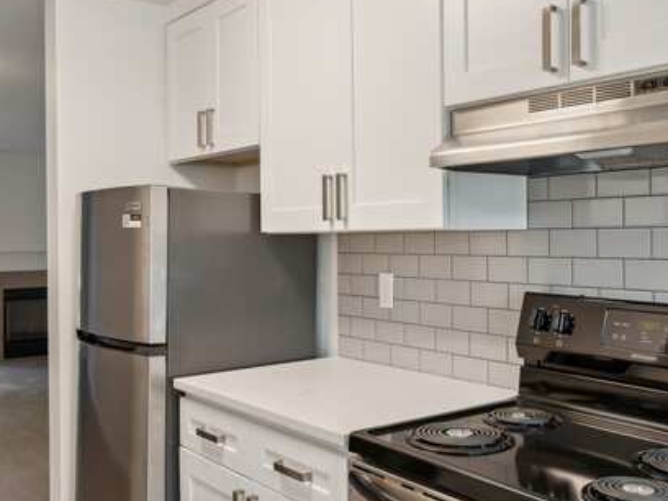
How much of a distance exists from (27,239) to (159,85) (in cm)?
636

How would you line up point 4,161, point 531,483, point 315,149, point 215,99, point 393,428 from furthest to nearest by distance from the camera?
point 4,161
point 215,99
point 315,149
point 393,428
point 531,483

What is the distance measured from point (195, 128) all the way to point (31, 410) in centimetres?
411

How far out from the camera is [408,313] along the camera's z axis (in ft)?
7.96

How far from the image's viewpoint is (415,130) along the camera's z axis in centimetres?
187

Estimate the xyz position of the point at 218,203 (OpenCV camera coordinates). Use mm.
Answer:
(-390, -160, 2529)

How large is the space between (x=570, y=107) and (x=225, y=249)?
4.59ft

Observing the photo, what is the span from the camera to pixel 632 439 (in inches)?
60.4

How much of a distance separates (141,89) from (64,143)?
0.40 meters

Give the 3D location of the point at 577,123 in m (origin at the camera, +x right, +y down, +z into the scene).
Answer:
(0.49, -0.26, 1.43)

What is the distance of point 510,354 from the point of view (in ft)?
6.73

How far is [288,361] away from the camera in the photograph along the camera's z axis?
2.70 metres

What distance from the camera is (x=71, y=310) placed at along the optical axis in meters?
2.89

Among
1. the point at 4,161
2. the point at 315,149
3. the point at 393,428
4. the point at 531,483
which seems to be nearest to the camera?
the point at 531,483

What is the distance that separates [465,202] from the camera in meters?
1.85

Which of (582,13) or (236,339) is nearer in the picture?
(582,13)

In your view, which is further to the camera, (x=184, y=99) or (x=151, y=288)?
(x=184, y=99)

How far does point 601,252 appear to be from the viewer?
5.88 feet

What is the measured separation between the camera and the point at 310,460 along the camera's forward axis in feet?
5.80

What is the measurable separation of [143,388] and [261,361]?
42 cm

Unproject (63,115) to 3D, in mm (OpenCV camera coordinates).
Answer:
(-1042, -523, 2915)

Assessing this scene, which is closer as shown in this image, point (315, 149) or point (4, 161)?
point (315, 149)

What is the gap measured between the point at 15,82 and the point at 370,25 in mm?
3670
